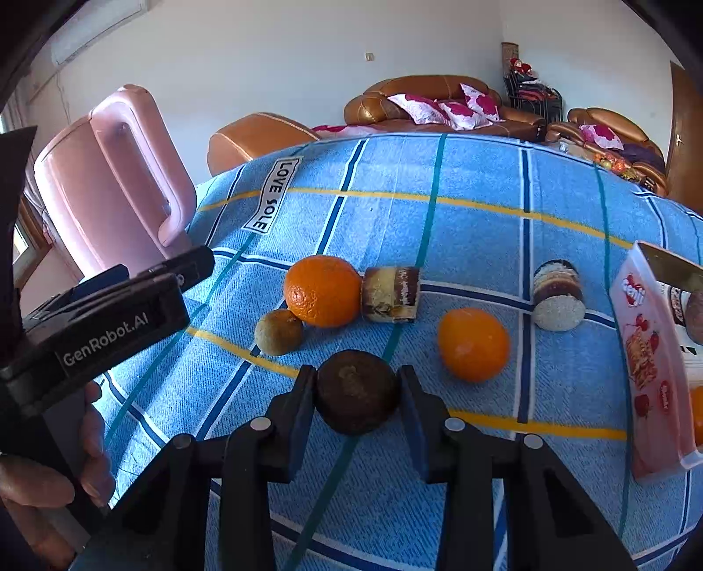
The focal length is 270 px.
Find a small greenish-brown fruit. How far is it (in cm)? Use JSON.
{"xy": [279, 332], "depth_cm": 14.6}
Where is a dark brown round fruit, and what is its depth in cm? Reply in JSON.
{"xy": [357, 398], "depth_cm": 10.1}
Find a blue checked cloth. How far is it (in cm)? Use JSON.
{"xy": [475, 229], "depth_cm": 18.4}
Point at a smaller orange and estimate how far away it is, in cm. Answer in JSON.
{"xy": [473, 345], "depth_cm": 11.3}
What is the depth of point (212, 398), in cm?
13.9
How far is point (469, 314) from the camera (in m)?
0.122
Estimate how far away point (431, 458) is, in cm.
6.4
